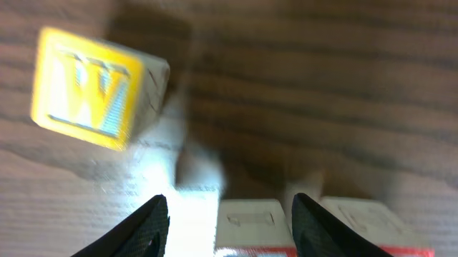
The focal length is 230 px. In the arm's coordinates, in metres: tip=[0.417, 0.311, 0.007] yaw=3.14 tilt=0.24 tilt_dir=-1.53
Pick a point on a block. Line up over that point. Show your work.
Block: at (101, 81)
Where the gripper would land: (226, 212)
Offset right in the picture ≈ -0.038 m
Offset up in the picture ≈ 0.052 m
Picture right, in the arm's axes = (cos(yaw), sin(yaw)) = (cos(3.14), sin(3.14)) = (-1.000, 0.002)
Picture up, in the arm's axes = (-sin(yaw), cos(yaw)) = (-0.002, -1.000)
Move = offset right * picture right + offset up * picture up = -0.038 * (-1.000, 0.002) + 0.052 * (-0.002, -1.000) = (0.038, -0.052) m
New position = tip + move = (0.417, 0.311) + (0.038, -0.052) = (0.455, 0.259) m
Distance to move = sqrt(0.038^2 + (-0.052)^2) = 0.064 m
Lined up already (within 0.02 m)? 0.064 >= 0.02, so no
